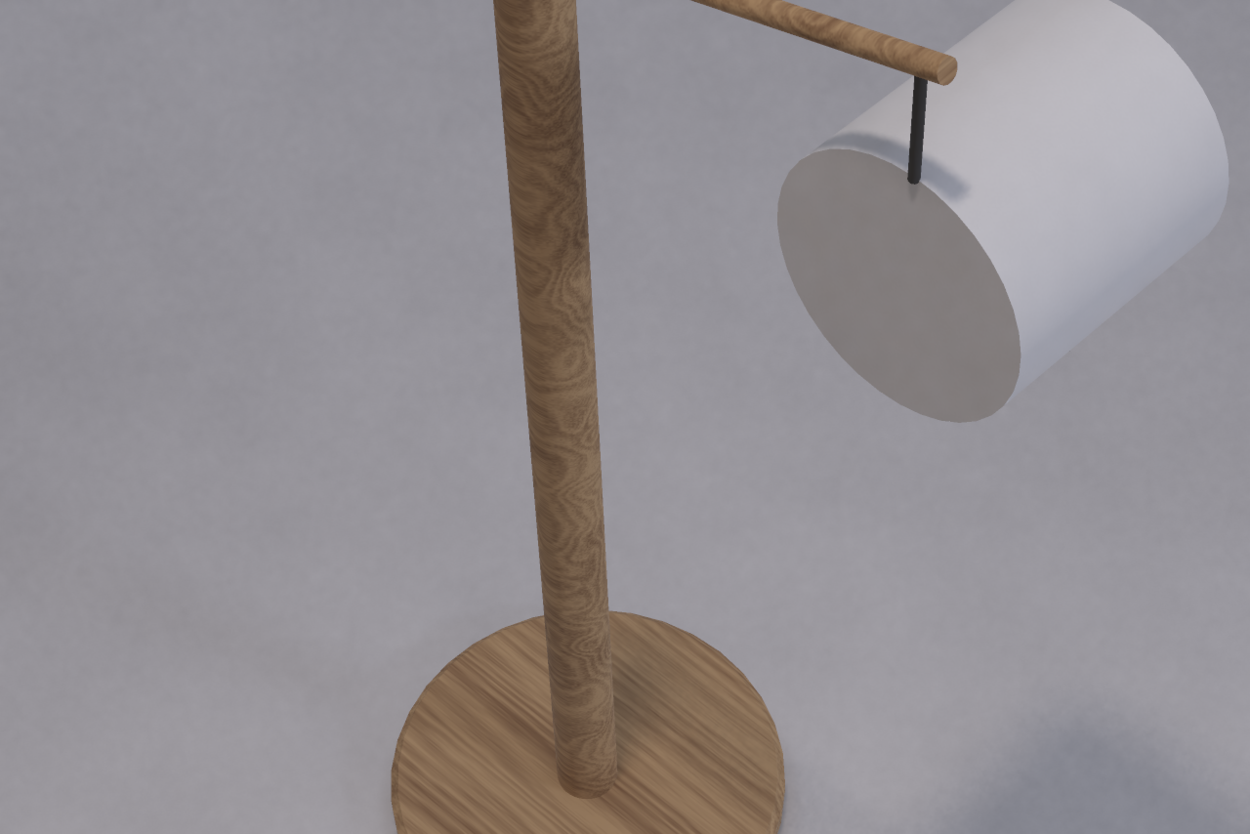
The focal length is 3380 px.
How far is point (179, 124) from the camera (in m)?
1.538
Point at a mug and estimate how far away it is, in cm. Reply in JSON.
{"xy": [1004, 205], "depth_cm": 87.9}
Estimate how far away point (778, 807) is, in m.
1.310
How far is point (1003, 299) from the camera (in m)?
0.878
